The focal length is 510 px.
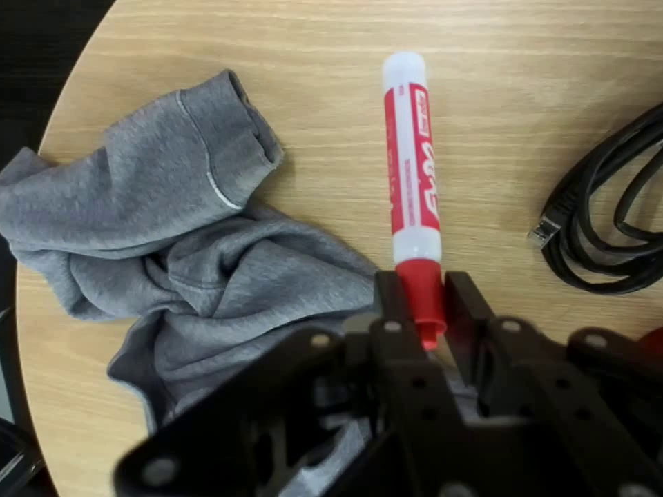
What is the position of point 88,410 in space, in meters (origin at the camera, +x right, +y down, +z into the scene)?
(-0.231, 0.154, 0.479)

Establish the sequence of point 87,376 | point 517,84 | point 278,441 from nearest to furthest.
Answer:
point 278,441, point 517,84, point 87,376

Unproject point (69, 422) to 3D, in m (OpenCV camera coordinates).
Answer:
(-0.254, 0.169, 0.490)

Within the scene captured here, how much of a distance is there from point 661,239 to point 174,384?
12.56 inches

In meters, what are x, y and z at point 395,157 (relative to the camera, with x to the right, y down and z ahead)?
(0.023, -0.034, 0.185)

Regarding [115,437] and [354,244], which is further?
[115,437]

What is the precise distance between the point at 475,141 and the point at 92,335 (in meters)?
0.360

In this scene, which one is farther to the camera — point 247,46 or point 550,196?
point 247,46

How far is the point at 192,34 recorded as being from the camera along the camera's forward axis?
354 mm

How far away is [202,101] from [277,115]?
2.08 inches

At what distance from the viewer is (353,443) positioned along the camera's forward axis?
0.296 metres

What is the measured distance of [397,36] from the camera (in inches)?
12.61

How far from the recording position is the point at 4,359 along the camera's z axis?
4.527 ft

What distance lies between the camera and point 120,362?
1.151ft

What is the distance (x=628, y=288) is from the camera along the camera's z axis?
0.294 m

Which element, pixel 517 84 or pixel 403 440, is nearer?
pixel 403 440

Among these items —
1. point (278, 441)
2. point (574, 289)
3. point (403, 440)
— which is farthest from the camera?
point (574, 289)

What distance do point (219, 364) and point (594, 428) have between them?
280mm

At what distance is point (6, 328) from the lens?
54.11 inches

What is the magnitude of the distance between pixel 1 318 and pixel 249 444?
1.466m

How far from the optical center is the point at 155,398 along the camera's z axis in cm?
35.4

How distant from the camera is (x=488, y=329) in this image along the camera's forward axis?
12.8 centimetres

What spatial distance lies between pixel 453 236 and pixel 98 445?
0.395 meters
